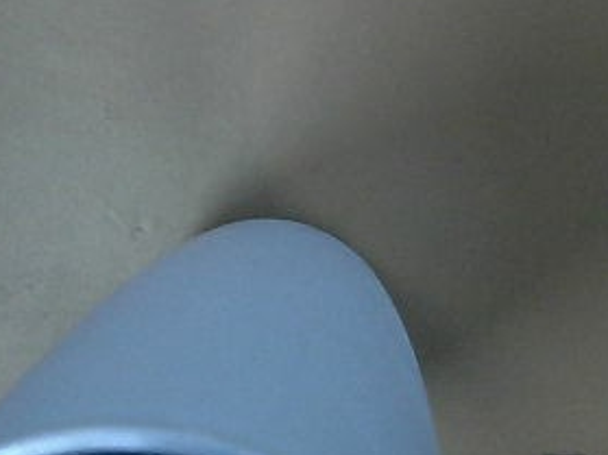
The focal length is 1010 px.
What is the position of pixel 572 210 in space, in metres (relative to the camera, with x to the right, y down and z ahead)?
(0.056, -0.004, 0.210)

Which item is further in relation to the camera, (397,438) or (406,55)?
(406,55)

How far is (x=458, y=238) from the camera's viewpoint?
0.705 feet

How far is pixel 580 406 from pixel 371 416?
0.102 meters

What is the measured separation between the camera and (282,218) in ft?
0.716

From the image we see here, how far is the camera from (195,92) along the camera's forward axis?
0.211 metres

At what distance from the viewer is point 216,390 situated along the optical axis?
0.416 ft

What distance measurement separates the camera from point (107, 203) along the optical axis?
0.222 meters

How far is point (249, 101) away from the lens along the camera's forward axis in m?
0.210

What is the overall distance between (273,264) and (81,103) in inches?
2.47

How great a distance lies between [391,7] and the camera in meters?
0.199

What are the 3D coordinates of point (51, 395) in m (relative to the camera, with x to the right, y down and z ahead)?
(-0.032, 0.021, 0.131)

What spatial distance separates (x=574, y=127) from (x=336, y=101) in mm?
49

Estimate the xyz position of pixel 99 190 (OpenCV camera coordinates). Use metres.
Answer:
(-0.044, -0.008, 0.221)

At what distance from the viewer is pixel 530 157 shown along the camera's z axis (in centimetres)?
20.7

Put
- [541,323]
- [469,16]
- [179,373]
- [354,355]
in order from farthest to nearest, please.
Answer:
[541,323], [469,16], [354,355], [179,373]

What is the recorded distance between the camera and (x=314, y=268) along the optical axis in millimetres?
186

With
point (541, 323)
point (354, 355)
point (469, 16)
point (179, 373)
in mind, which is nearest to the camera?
point (179, 373)

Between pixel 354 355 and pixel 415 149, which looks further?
pixel 415 149

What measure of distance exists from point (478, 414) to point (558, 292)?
0.034 m

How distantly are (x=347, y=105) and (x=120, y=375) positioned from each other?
94mm

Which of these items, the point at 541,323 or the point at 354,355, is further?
the point at 541,323

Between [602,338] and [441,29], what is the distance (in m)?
0.076
